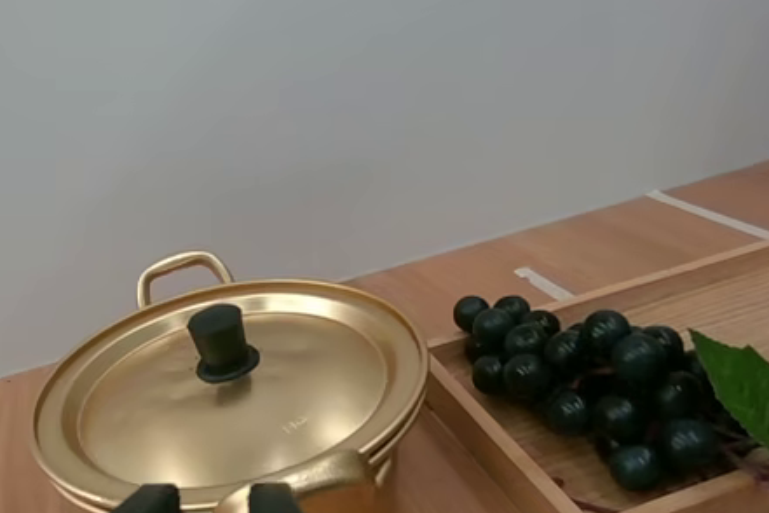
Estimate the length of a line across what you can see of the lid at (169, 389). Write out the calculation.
Real size ≈ 16.9 cm
Edge pixels: (33, 434), (401, 314)
Apparent size = √((401 - 33)² + (434 - 314)²) = 387 px
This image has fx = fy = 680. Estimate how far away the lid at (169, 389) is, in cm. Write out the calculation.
Distance from the camera = focal length × real size / apparent size = 680 × 16.9 / 387 = 29.7 cm
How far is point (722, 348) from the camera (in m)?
0.272
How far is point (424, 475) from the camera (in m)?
0.330
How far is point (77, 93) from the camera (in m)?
0.413
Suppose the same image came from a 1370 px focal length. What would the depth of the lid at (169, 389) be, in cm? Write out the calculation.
Distance from the camera = focal length × real size / apparent size = 1370 × 16.9 / 387 = 59.8 cm
